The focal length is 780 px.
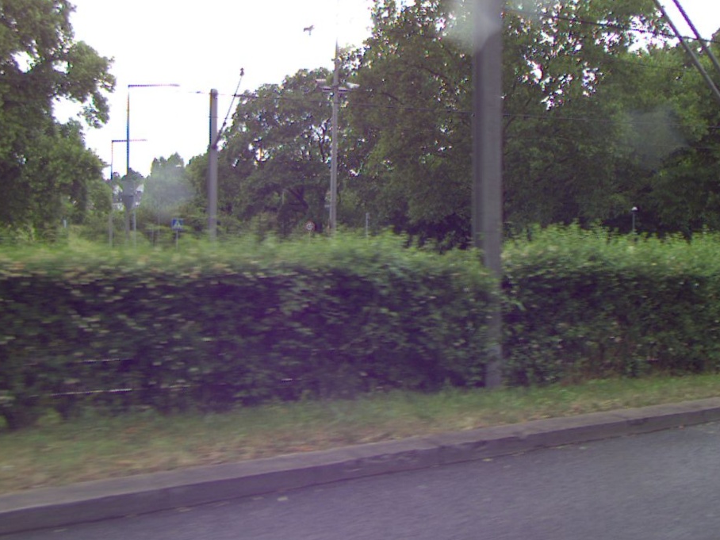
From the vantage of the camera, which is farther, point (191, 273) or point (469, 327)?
point (469, 327)

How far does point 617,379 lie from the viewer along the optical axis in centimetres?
781

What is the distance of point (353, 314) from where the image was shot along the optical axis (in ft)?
23.6

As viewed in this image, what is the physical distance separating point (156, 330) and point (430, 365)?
283 centimetres

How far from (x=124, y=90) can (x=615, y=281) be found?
142 feet

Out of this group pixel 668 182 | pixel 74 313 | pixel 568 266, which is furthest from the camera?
pixel 668 182

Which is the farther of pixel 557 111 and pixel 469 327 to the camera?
pixel 557 111

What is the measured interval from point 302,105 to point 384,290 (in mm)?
52300

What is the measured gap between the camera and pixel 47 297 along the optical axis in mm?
5719

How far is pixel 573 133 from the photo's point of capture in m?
35.9

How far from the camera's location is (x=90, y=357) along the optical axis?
5.94 metres

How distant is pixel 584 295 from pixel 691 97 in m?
29.2

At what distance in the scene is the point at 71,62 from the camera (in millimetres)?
35009

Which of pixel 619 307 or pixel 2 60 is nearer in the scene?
pixel 619 307

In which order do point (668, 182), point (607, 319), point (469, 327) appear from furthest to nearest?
point (668, 182) → point (607, 319) → point (469, 327)

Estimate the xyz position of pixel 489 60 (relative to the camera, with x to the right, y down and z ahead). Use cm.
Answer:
(131, -206, 809)

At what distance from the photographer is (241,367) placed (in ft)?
21.8

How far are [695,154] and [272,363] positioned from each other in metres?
36.8

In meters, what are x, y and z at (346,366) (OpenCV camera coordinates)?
(-0.13, 0.86, 7.28)

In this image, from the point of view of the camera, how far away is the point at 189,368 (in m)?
6.39

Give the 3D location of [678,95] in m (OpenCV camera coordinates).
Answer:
(13.59, -7.27, 34.94)

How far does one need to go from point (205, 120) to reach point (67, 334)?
1355 cm

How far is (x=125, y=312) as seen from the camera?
19.7ft
